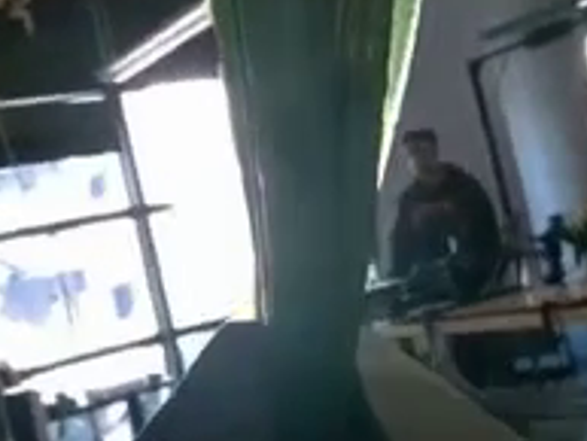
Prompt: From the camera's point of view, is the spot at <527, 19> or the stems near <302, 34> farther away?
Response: The spot at <527, 19>.

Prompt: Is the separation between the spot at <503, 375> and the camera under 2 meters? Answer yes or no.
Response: No.

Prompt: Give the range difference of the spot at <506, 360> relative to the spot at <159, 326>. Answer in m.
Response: -1.16 meters.

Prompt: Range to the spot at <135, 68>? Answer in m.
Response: 4.99 meters.

